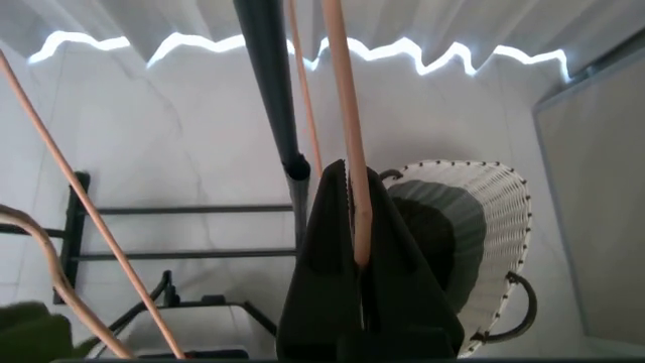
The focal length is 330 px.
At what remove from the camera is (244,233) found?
105.7cm

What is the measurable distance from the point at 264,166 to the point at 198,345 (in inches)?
22.57

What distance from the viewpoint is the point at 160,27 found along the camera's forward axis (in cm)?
110.1

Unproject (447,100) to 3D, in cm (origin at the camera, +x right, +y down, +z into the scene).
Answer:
(46.6, -29.9, 119.9)

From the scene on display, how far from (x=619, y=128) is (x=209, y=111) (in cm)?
126.8

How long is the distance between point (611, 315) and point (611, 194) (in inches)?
14.04

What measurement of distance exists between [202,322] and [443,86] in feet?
3.59

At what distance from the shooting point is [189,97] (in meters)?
1.15

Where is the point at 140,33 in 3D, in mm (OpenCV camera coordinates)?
(-597, -491, 1075)

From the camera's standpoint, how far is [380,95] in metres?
1.19

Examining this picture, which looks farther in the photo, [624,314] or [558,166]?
[558,166]

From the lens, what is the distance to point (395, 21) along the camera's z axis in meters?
1.07

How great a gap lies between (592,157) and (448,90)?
49.5 centimetres

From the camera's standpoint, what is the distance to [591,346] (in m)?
1.01

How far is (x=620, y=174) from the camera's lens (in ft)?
3.03

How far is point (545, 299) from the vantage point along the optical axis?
104.7cm

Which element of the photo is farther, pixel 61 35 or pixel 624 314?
pixel 61 35

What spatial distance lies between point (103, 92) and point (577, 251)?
66.17 inches

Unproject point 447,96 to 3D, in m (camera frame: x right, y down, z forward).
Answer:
(0.468, -0.315, 1.202)

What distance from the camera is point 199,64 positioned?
1175mm
